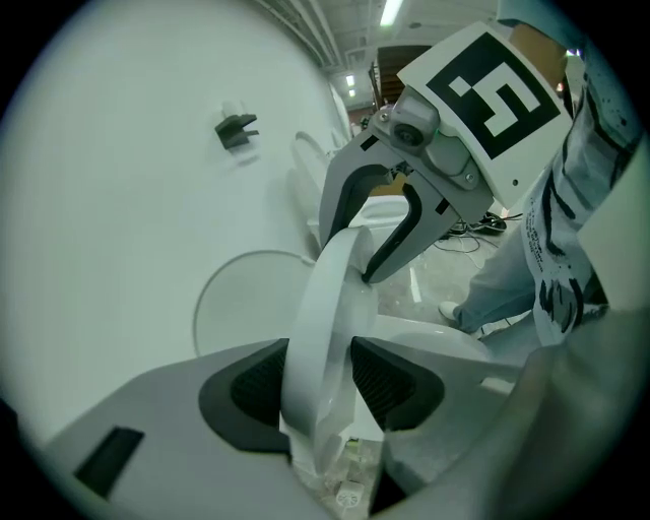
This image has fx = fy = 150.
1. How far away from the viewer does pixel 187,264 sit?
Estimated at 36.3cm.
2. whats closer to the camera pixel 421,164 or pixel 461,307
That would be pixel 421,164.
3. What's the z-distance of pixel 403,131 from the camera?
Around 7.8cm.
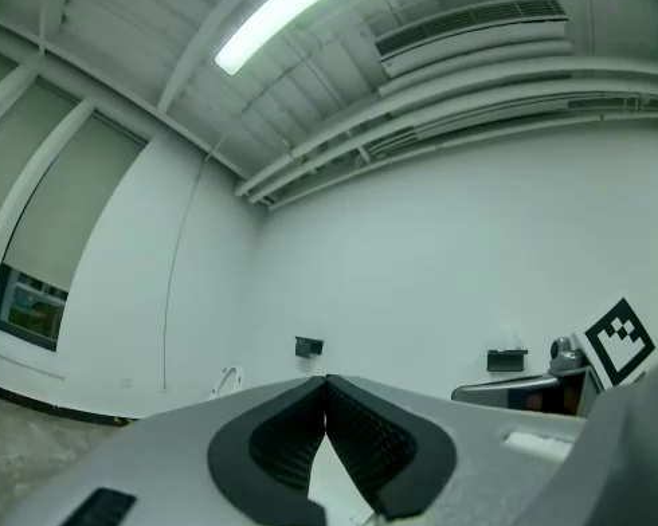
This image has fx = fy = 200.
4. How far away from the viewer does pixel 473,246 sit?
Estimated at 102.4cm.
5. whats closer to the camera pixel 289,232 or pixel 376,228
That would be pixel 376,228.
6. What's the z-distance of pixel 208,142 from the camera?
Around 182.0cm.
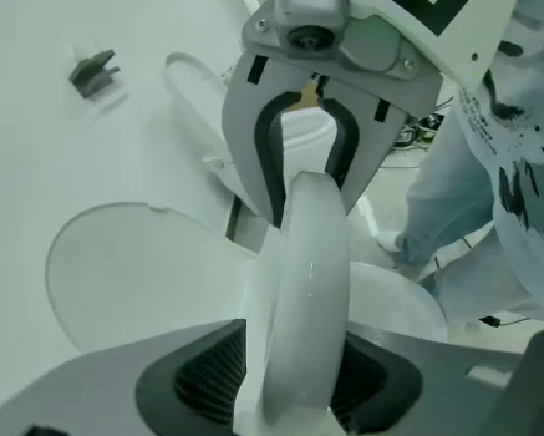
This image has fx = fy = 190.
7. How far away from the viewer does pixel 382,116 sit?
Estimated at 9.0cm.
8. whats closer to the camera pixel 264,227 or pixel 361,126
That would be pixel 361,126.
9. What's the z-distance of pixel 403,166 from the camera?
Around 103.3cm.
